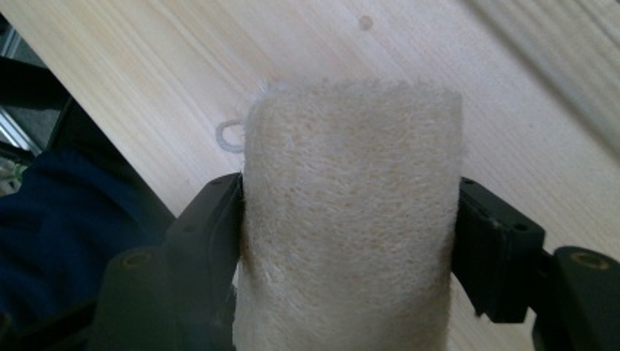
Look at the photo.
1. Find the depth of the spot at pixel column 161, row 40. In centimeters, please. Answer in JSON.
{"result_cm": 17.2}
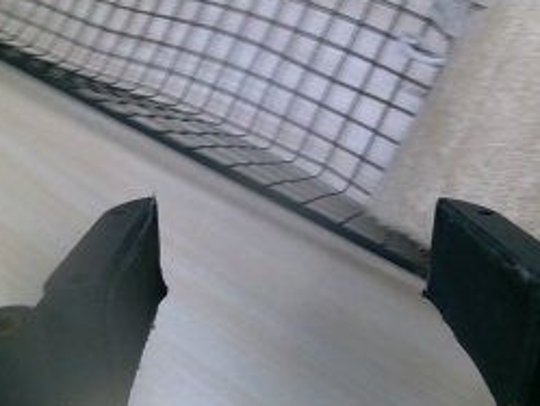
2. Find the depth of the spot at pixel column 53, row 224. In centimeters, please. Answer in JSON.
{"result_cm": 25.7}
